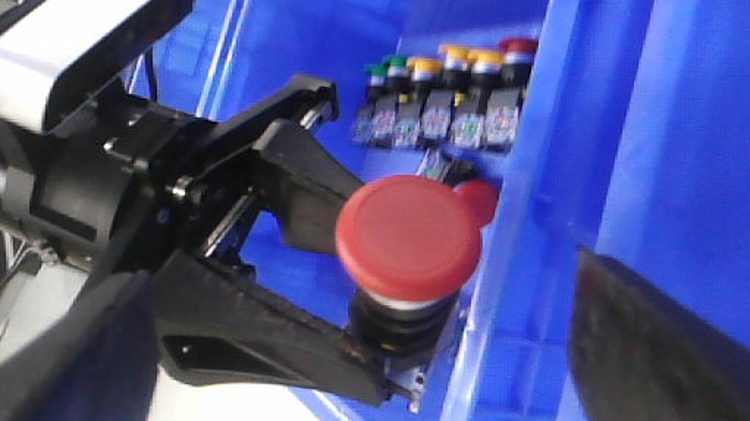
What advance is still needed to bring the fingertips level with the red button at (408, 242)? A rough figure will do.
Answer:
about 65 millimeters
Sideways distance, fingertips to the red button at (408, 242)? A rough figure will do.
Answer:
right by 12 millimeters
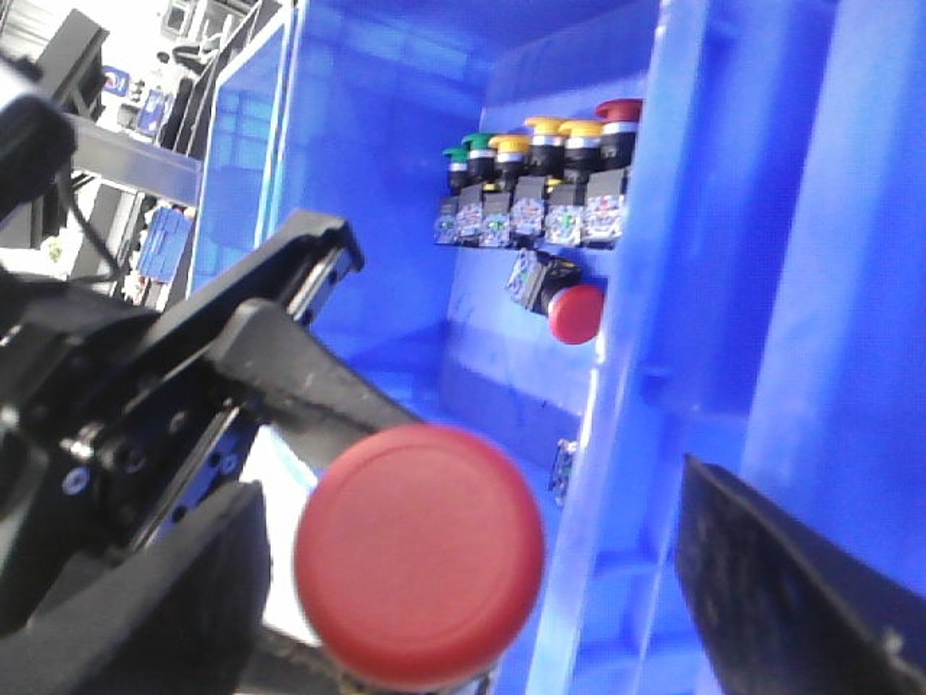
Sideways distance, fingertips to the red button at (420, 542)? A rough figure will do.
Answer:
left by 9 millimeters
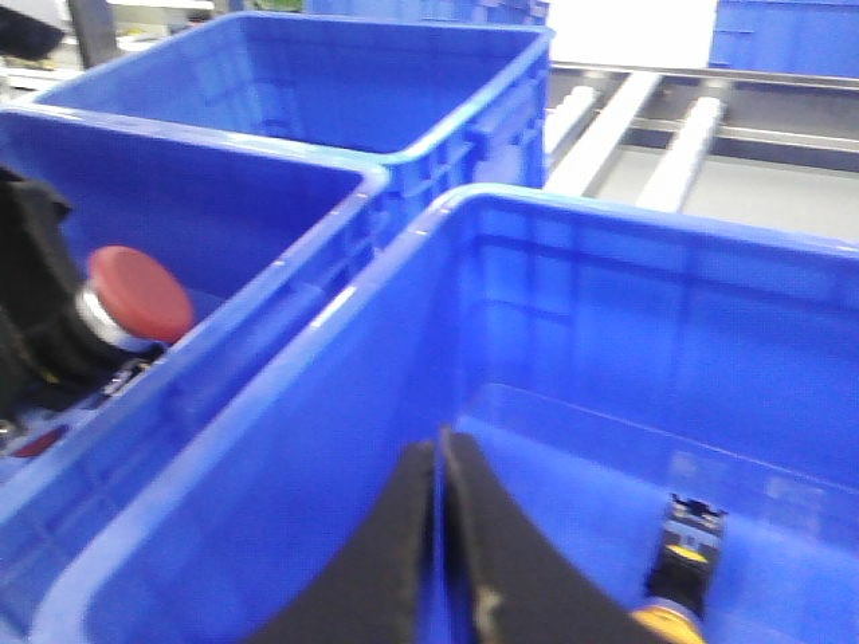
Sideways distance, fingertips to the red button at (138, 291)? A rough figure will do.
Answer:
left by 97 millimeters
